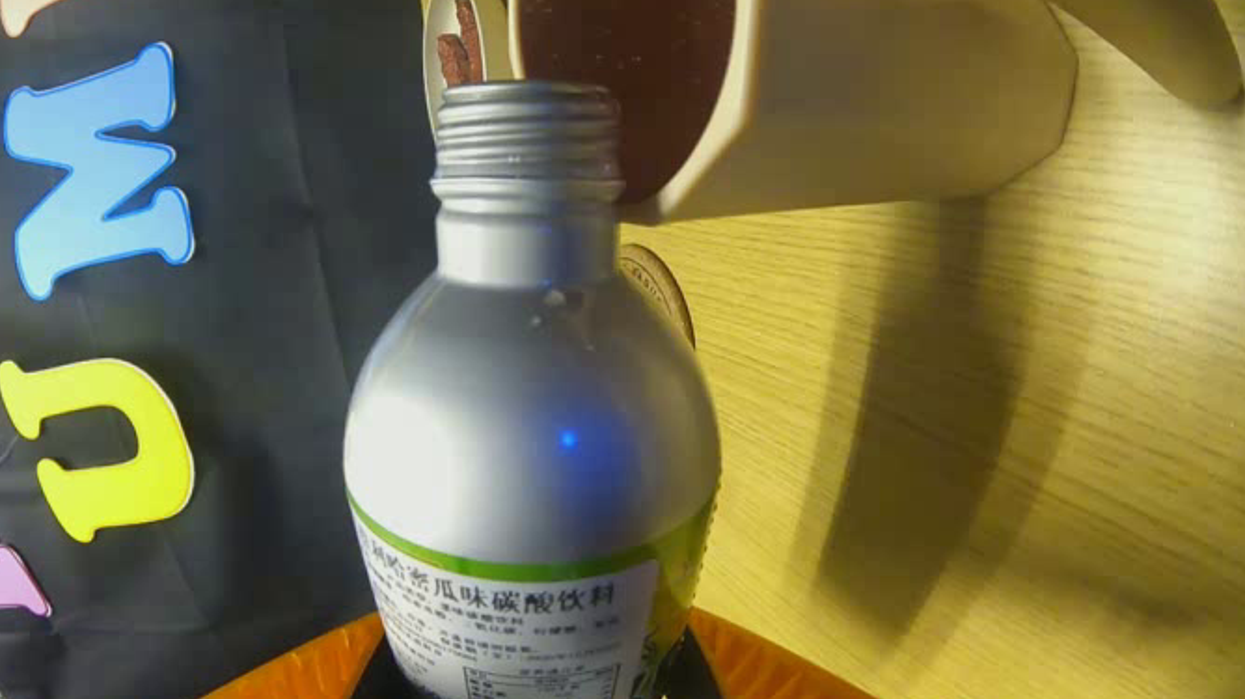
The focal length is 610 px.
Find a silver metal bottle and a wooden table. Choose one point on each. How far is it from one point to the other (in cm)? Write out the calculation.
Silver metal bottle: pixel (532, 427), depth ≈ 8.0 cm
Wooden table: pixel (1007, 427), depth ≈ 14.7 cm
Difference in the image plane ≈ 14.4 cm
Depth difference = 14.7 - 8.0 = 6.7 cm
Distance = sqrt(difference in the image plane^2 + depth difference^2) = sqrt(14.4^2 + 6.7^2) = 15.9 cm
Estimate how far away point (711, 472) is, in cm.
9.5
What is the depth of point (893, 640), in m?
0.201
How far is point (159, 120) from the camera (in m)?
0.623
